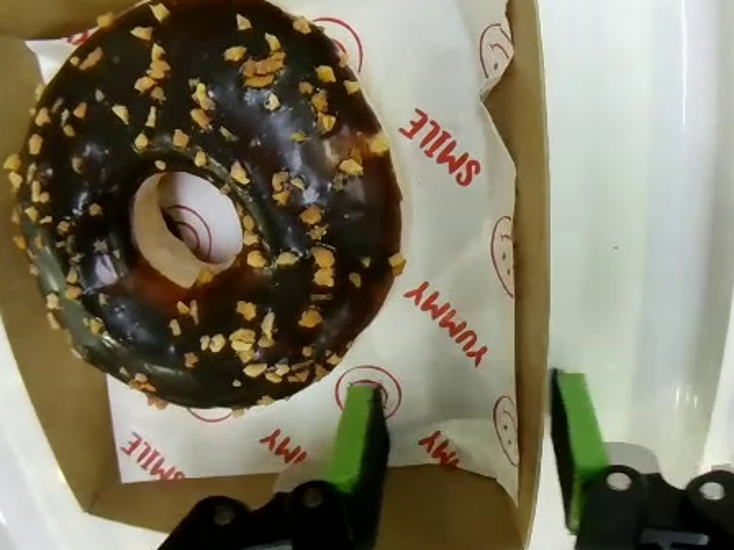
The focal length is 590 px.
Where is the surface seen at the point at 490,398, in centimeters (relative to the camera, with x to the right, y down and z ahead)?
(3.3, 3.4, 15.5)

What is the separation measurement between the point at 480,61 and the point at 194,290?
0.260 feet

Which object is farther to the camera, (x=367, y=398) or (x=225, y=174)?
(x=367, y=398)

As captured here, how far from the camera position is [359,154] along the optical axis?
11.1 centimetres

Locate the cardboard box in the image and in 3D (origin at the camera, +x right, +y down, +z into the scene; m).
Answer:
(531, 148), at (0.032, -0.025, 0.112)

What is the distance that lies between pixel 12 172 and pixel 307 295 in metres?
0.078

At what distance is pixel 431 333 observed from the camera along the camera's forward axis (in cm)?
15.1

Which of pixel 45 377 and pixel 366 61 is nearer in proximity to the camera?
pixel 366 61

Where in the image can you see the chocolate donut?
(208, 200)

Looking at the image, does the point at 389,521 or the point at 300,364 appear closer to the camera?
the point at 300,364

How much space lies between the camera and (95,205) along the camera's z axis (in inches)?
4.68

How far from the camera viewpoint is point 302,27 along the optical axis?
10.8cm

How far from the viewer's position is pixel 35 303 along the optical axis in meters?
0.145

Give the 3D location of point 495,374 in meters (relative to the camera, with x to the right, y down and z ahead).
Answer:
(0.033, 0.026, 0.151)

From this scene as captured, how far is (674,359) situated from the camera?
0.147 m

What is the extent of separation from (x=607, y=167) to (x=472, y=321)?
0.167ft

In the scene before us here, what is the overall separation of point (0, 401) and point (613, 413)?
214 mm

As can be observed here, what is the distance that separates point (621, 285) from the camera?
5.65 inches

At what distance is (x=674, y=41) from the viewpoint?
119 mm
